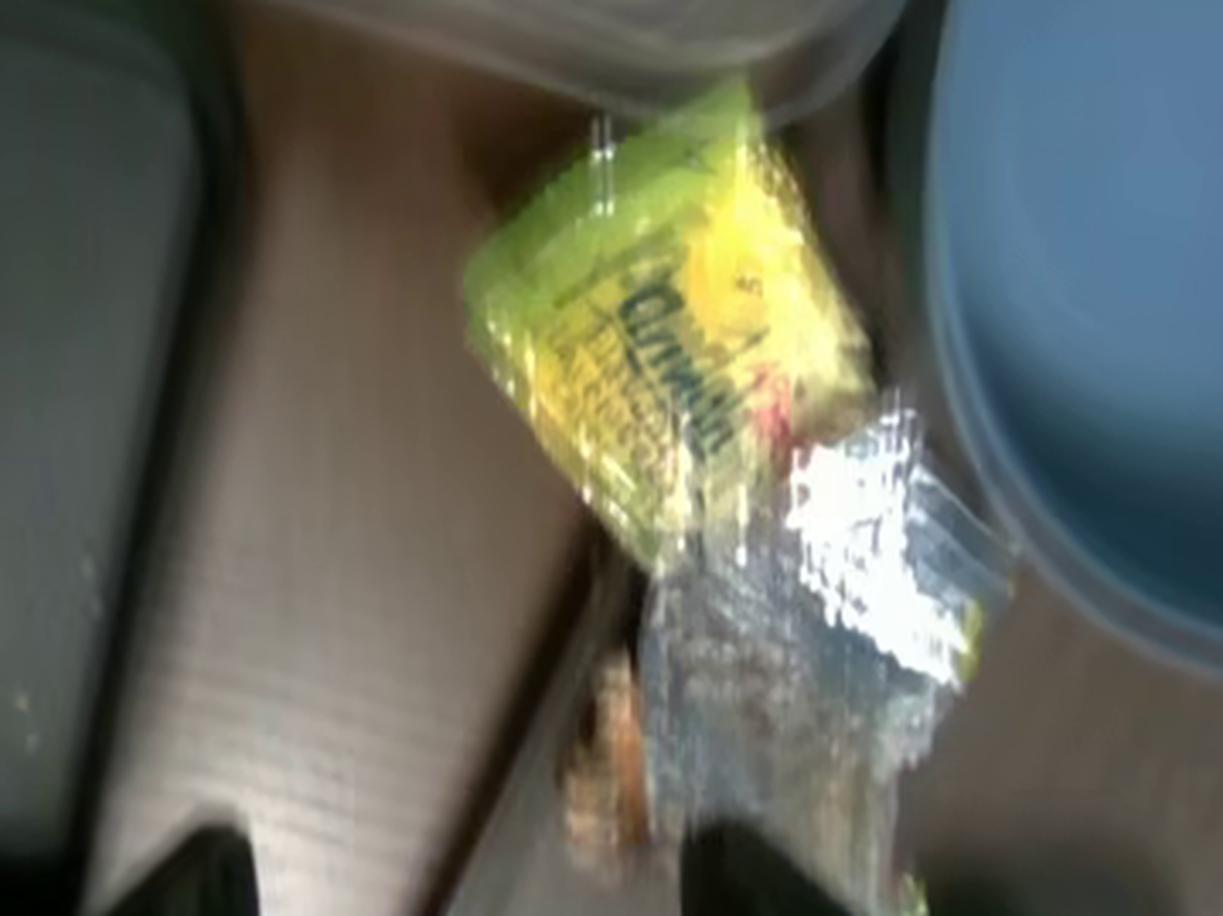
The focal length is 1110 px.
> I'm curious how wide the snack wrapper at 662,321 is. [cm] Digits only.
5.7
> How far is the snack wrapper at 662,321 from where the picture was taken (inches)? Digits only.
7.4
